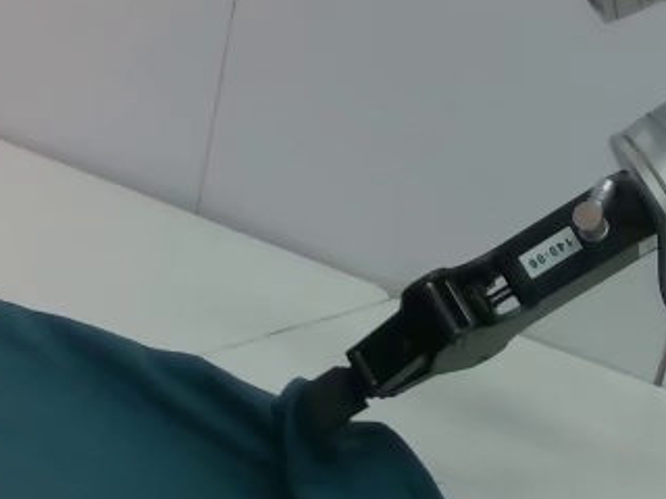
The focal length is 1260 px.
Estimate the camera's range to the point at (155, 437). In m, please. 0.561 m
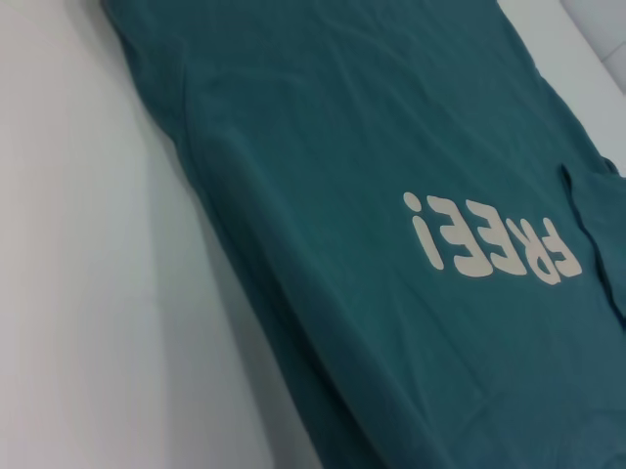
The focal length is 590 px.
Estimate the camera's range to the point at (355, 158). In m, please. 0.326 m
